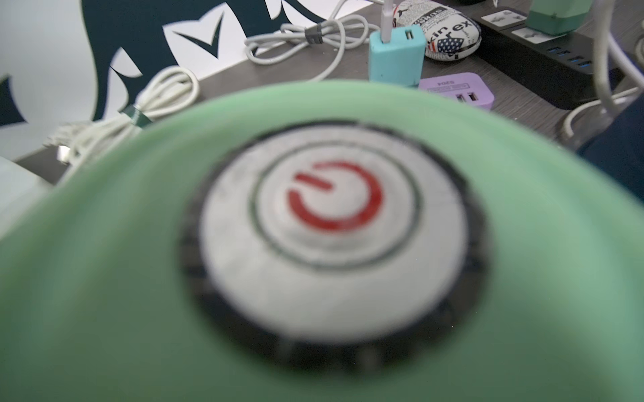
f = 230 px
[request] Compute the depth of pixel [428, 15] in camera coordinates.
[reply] 0.282 m.
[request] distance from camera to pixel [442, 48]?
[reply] 0.256 m.
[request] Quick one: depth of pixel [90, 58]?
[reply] 0.326 m.
